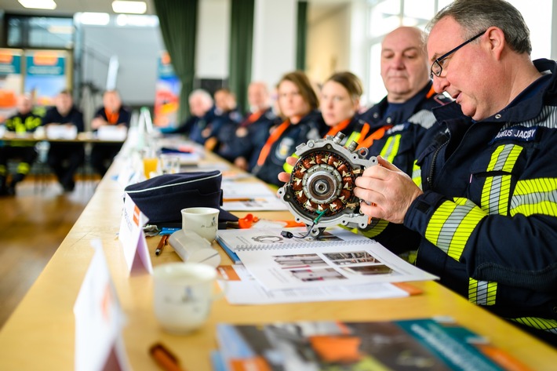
How big is the spiral-bound notebook at <315, 259> along its longest side? Answer in metres.
Answer:
Around 0.313 metres, longest side.
the white ceramic cup at <183, 295>, width
Answer in metres.
Answer:
0.081 metres
What is the real-world size of the electric motor stator at its longest? Answer in metres.
Answer:
It's about 0.163 metres long.
how far away is the black eyeglasses at <438, 61> from the camera in this shot
Answer in metres.
Answer:
It's about 1.330 metres away.
Now find how far the white ceramic cup at <183, 295> is from the spiral-bound notebook at <315, 259>. Answer in metres.
Answer:
Around 0.302 metres, point to point.
